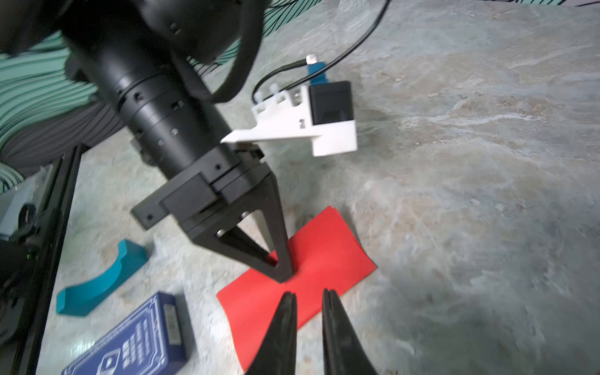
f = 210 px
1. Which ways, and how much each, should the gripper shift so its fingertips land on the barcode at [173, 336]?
Left 11.0 centimetres, down 9.4 centimetres and forward 3.9 centimetres.
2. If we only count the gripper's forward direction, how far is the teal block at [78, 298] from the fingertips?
8.0 centimetres.
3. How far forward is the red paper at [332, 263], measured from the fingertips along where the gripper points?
6.5 centimetres.
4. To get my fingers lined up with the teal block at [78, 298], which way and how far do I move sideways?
Left 23.5 centimetres.
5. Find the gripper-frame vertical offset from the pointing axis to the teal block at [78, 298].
Down 10.6 centimetres.
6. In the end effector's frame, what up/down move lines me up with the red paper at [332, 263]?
Down 4.2 centimetres.
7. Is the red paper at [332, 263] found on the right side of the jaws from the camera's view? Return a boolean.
True
